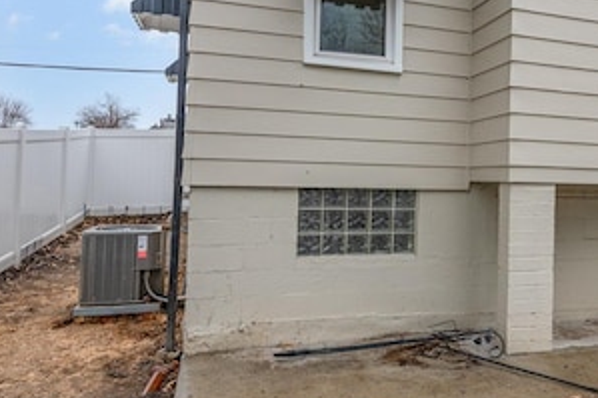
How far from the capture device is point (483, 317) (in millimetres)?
5439

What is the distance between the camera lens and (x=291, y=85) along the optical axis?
5074mm

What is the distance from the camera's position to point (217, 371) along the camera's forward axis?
4750mm

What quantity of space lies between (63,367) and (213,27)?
9.32 ft

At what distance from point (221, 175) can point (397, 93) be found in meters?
1.61

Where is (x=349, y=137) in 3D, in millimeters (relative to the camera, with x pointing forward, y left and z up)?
(5173, -446, 531)

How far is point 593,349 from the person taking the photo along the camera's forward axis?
15.5 feet

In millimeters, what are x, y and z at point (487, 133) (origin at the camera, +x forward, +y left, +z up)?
(4972, -1608, 561)

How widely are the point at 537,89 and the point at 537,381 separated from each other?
2.22 metres

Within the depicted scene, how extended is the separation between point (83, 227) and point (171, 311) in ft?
26.6

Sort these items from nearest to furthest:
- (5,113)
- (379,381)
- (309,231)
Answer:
(379,381) → (309,231) → (5,113)

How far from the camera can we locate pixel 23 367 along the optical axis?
530 centimetres

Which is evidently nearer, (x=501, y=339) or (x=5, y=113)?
(x=501, y=339)

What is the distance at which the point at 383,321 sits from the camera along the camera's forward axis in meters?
5.31

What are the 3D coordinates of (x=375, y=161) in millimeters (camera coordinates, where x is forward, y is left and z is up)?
(5211, -672, 330)

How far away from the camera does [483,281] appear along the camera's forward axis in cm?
544

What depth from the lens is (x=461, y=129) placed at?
17.5 ft

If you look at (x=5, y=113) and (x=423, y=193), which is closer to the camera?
(x=423, y=193)

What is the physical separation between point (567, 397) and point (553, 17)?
9.54ft

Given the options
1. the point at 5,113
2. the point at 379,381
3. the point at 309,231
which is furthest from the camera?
the point at 5,113

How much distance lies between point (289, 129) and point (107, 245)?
258cm

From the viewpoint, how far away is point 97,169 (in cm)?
1376
